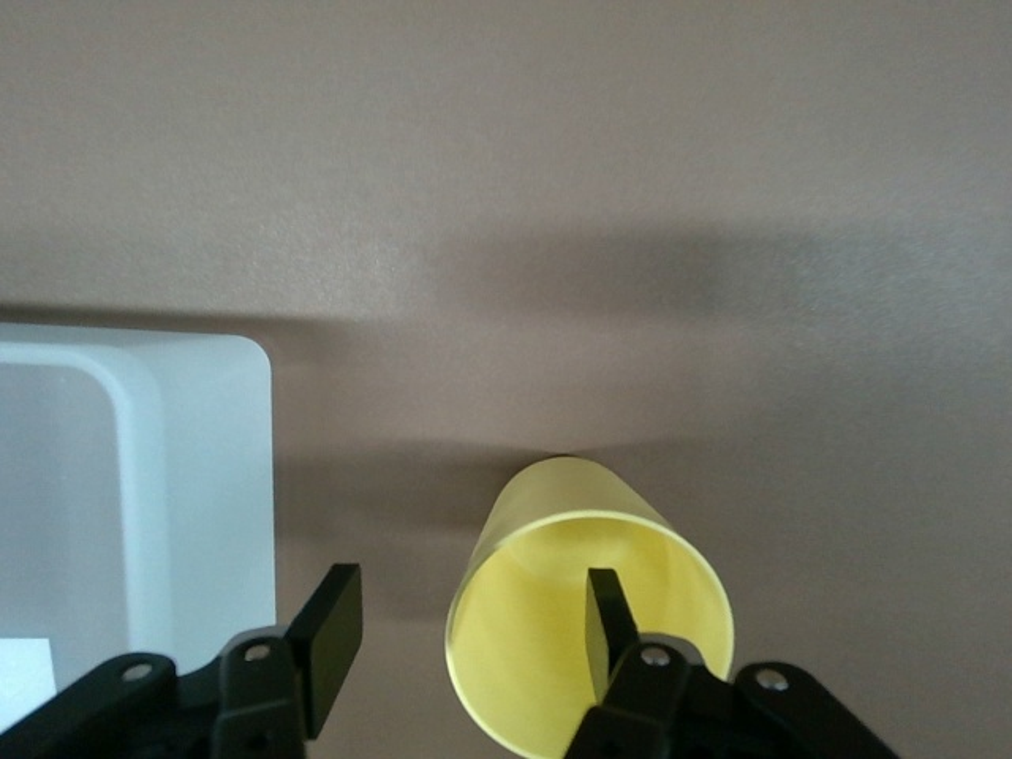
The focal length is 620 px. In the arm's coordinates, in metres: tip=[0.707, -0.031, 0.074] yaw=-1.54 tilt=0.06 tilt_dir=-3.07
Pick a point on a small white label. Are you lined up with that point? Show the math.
Small white label: pixel (26, 657)
Spot straight below the gripper: (473, 606)
Gap right in the picture ~ -0.192 m
Gap up in the picture ~ -0.058 m
Picture right, in the arm's axes = (cos(yaw), sin(yaw)) = (cos(-1.54), sin(-1.54)) = (0.031, -1.000)
Picture up, in the arm's axes = (-sin(yaw), cos(yaw)) = (1.000, 0.031)
Move = gap right * picture right + gap up * picture up = -0.192 * (0.031, -1.000) + (-0.058) * (1.000, 0.031) = (-0.064, 0.190) m
New position = tip + move = (0.707, -0.031) + (-0.064, 0.190) = (0.643, 0.159) m
Length of the move = sqrt((-0.064)**2 + 0.190**2) = 0.200 m
Lined up (within 0.02 m)? 0.200 >= 0.02, so no
